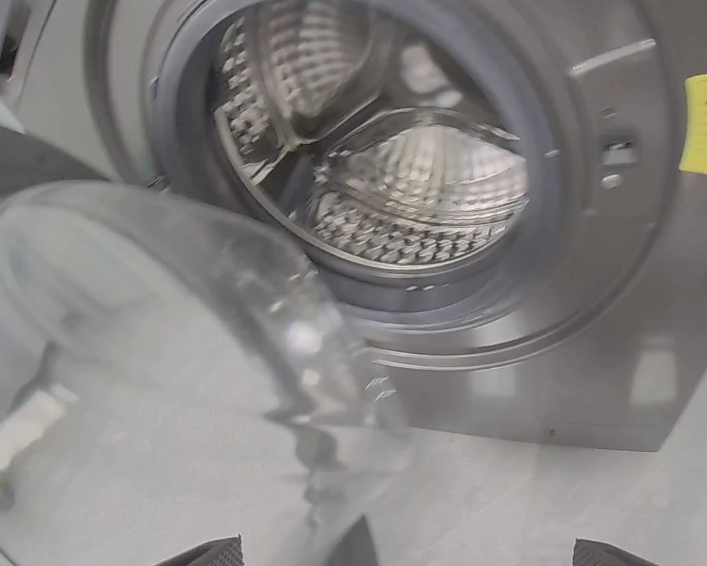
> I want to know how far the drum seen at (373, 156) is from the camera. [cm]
57.1 cm.
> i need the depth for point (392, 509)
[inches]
20.0 in.
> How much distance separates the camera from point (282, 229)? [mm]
429 mm.
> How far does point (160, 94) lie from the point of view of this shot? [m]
0.250 m.
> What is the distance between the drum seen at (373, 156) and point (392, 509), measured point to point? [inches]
22.9 in.
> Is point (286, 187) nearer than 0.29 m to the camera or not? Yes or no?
No.
